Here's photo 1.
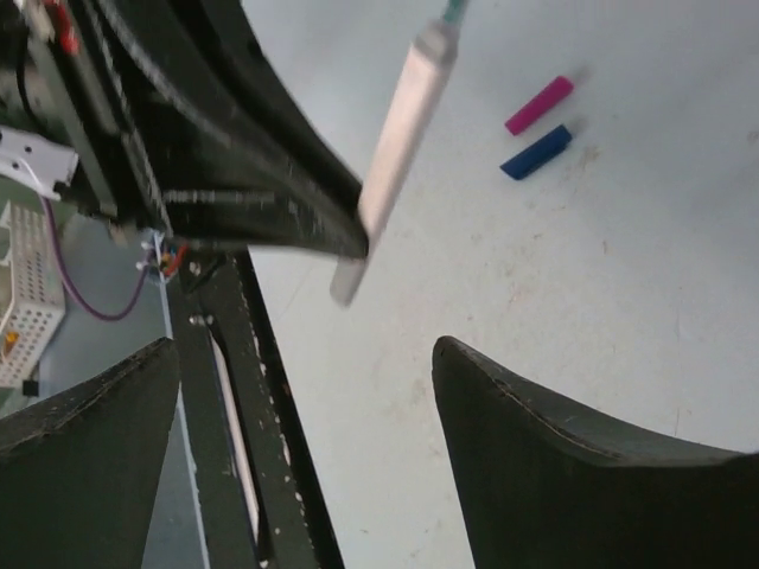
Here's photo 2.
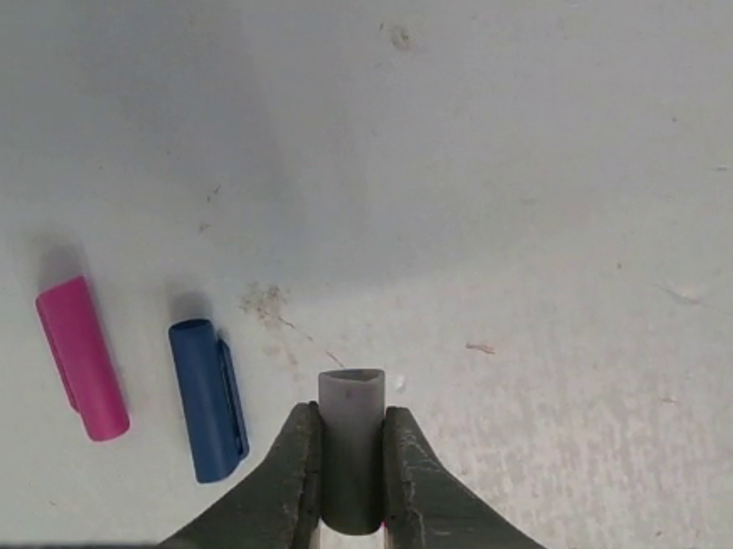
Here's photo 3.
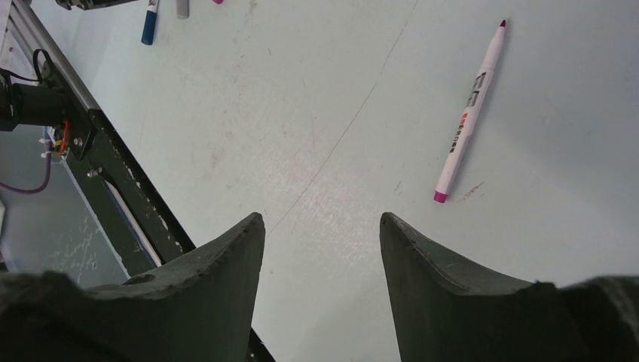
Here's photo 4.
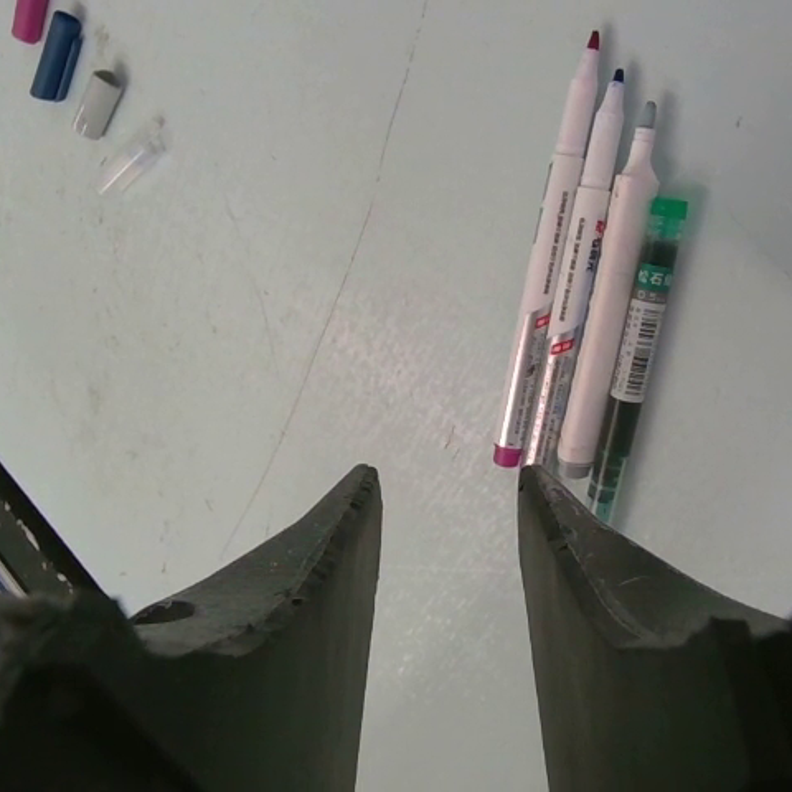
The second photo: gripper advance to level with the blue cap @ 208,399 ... 22 millimetres
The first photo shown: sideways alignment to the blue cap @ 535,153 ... 136 millimetres to the right
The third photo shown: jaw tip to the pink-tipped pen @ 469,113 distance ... 149 millimetres
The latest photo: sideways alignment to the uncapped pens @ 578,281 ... 39 millimetres to the right
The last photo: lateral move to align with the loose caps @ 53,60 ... 180 millimetres to the left
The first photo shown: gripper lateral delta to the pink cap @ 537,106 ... 141 millimetres to the right
